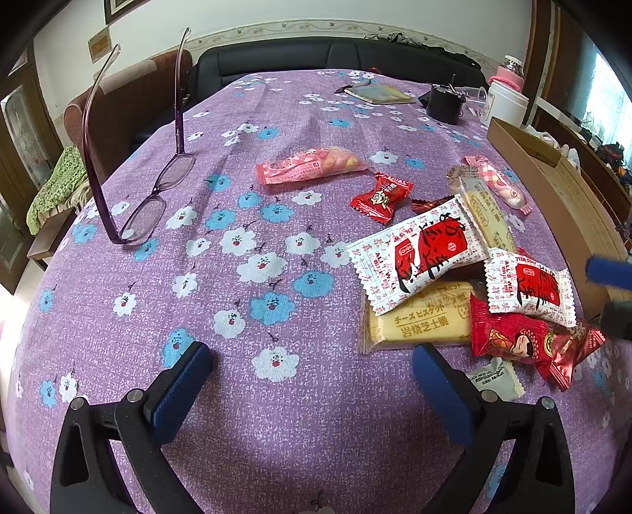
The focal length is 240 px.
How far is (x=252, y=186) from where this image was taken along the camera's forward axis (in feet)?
0.591

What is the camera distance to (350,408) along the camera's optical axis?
0.321 ft

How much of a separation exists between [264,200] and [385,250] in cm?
10.0

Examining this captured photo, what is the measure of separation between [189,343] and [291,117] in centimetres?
27.8

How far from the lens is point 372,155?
207 mm

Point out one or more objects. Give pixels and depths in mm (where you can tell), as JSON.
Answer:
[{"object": "small red candy", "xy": [381, 197], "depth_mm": 158}, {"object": "flat cardboard tray", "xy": [568, 197]}, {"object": "red packet", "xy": [513, 340], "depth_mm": 83}, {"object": "black cup", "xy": [444, 104], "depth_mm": 270}, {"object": "yellow biscuit pack", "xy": [422, 320], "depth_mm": 111}, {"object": "long pink packet", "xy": [312, 168], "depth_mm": 176}]

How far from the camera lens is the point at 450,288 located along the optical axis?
11.9 cm

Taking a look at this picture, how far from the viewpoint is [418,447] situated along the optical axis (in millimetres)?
84

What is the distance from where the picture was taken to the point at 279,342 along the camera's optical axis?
11.6 centimetres

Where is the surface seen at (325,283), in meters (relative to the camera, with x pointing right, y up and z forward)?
(0.007, -0.006, 0.134)

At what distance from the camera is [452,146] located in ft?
0.742

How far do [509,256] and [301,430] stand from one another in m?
0.137

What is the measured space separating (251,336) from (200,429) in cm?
5.6

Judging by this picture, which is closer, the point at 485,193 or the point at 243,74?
the point at 485,193

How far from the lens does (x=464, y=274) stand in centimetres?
12.0

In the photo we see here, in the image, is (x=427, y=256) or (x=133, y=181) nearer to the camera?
(x=427, y=256)

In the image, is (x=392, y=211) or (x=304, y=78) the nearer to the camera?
(x=392, y=211)

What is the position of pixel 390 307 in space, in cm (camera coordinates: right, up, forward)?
(3.8, -1.7, 11.2)
